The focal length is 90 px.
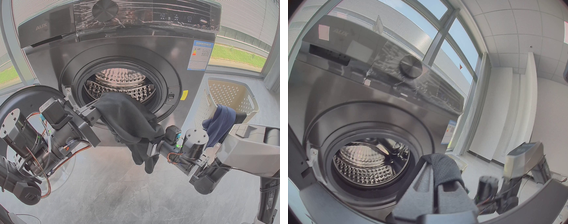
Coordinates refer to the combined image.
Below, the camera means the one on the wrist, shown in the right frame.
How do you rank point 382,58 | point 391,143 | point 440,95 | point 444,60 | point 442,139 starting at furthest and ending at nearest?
point 444,60, point 391,143, point 442,139, point 440,95, point 382,58

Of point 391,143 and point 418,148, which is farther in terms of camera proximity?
point 391,143

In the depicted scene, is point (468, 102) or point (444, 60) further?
point (468, 102)

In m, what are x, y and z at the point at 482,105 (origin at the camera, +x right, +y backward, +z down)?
(1.421, -1.984, -0.197)

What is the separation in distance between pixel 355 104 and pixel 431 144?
27.5 cm

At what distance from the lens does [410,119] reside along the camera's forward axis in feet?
0.789

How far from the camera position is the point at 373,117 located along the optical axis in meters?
0.184

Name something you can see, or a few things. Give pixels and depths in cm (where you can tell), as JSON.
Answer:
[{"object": "washer", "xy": [374, 97], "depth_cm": 16.9}, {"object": "lit steel drum", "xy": [370, 162], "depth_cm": 42.1}, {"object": "round dial", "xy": [411, 67], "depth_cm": 18.7}, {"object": "dark cloth", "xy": [443, 167]}, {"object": "window", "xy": [453, 45]}]

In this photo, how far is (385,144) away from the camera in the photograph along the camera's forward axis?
0.497 m

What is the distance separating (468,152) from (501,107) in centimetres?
156.3

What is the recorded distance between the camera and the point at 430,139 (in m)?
0.305

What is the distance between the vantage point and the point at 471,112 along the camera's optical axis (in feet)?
5.748

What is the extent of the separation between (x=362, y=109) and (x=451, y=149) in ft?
7.141

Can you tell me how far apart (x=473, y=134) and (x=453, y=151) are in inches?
28.98

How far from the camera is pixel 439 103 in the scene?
11.01 inches

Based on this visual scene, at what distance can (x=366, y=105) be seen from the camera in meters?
0.167

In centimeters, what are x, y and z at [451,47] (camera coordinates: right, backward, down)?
(40.1, -124.0, -114.6)

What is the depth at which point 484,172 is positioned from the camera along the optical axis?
118.1cm
